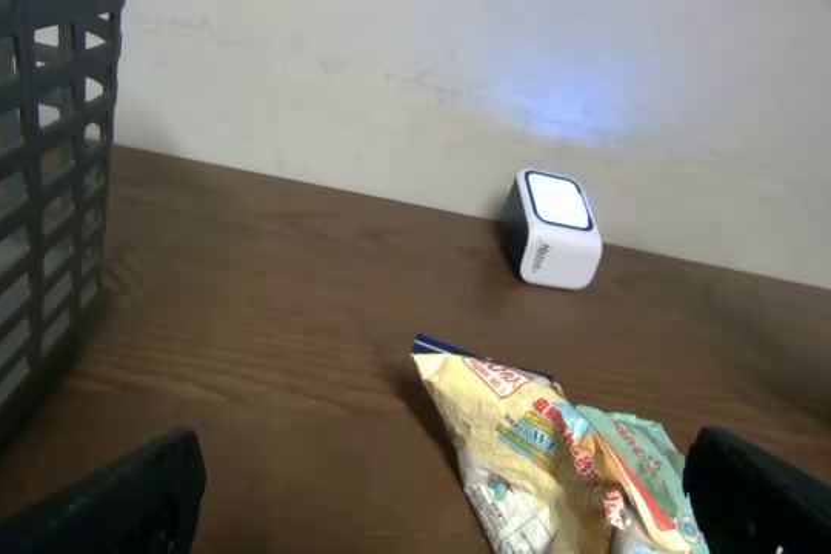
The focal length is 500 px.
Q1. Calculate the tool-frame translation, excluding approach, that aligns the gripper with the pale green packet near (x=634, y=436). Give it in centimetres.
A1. It's 11.0 centimetres to the right and 13.3 centimetres down.

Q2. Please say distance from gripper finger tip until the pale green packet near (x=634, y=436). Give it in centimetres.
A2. That's about 22.4 centimetres.

